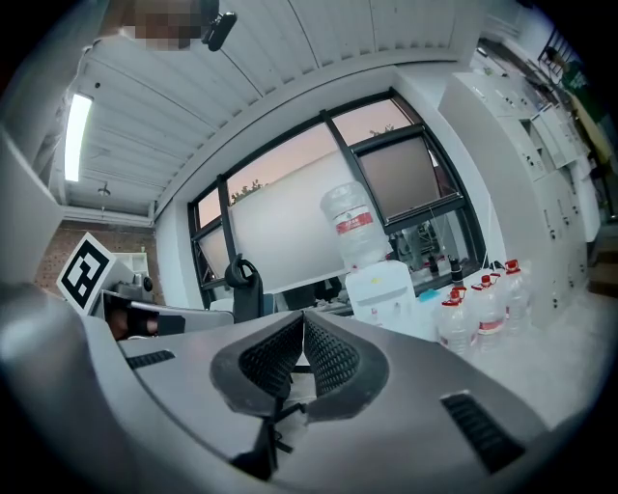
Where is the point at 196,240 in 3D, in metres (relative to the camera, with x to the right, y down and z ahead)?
(-1.842, -0.047, 2.114)

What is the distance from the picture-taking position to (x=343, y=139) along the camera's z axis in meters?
1.303

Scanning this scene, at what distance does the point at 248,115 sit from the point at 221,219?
1.375m

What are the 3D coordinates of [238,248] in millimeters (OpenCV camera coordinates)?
(-886, 65, 1824)

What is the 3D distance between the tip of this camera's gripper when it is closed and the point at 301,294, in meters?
1.894

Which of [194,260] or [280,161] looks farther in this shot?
[194,260]

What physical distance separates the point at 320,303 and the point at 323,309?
0.214 m

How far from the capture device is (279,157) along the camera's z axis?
65.38 inches

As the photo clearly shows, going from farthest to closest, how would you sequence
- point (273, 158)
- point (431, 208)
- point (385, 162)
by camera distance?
point (273, 158)
point (385, 162)
point (431, 208)

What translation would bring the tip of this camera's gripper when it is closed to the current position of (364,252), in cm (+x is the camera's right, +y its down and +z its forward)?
(29.5, -1.0, 58.2)

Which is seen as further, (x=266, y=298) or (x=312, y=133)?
(x=312, y=133)

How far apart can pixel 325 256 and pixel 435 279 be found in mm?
1129

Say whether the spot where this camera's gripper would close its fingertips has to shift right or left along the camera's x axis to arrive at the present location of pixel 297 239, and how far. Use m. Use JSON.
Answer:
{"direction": "left", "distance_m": 0.081}

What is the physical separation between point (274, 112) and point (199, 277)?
8.403 ft

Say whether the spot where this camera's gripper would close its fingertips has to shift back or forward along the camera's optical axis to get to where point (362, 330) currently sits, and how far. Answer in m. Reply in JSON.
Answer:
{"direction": "back", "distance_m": 0.035}

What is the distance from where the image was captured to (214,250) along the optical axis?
2067 millimetres

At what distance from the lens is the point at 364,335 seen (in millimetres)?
66

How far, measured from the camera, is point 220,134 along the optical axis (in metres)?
1.443

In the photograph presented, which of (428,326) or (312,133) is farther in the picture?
(312,133)

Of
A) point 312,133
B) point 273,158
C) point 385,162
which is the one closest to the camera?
point 385,162

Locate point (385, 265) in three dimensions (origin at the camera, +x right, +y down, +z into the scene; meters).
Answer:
(0.377, 0.106, 0.634)

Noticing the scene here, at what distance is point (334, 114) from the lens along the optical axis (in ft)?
4.562

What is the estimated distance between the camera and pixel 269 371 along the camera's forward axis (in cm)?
6.6

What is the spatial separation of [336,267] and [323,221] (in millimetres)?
485

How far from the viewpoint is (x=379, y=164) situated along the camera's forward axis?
1277 mm

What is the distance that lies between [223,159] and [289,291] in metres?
2.035

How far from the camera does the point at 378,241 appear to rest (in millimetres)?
678
